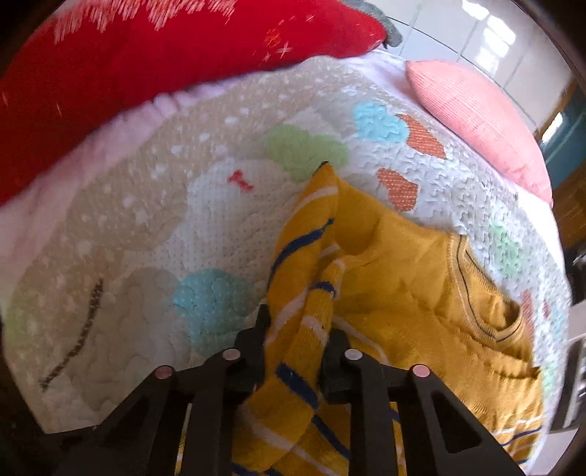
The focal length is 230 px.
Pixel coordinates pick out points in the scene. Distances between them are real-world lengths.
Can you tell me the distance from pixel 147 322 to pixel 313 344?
109mm

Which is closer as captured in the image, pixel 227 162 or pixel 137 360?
pixel 137 360

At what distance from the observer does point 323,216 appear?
0.115 meters

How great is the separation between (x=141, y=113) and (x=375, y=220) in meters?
0.320

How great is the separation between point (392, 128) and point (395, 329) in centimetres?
26.4

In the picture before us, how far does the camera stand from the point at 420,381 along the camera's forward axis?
0.059 meters

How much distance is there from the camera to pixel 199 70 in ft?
0.712

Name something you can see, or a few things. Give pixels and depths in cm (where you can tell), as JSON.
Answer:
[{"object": "collar", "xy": [487, 308]}, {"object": "pink pillow", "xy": [476, 117]}, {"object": "sleeve", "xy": [304, 286], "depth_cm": 9.9}, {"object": "small yellow sweater", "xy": [421, 293], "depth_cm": 14.7}, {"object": "quilted bed cover", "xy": [154, 256], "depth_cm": 13.8}, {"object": "red pillow", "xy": [147, 62]}]

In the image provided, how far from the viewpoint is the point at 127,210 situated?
0.149m

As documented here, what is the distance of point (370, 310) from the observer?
136mm

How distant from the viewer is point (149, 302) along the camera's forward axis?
0.124 m

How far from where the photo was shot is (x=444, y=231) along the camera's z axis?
191mm

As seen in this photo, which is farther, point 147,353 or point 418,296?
point 418,296

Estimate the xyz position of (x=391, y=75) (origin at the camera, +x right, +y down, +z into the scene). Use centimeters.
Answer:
(28.0, -48.1, 43.0)

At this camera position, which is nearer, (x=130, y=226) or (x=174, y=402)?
(x=174, y=402)

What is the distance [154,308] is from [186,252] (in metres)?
0.045

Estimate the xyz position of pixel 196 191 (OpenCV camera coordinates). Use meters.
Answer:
(-0.075, -0.048, 0.165)

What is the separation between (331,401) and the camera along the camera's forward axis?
6.7cm
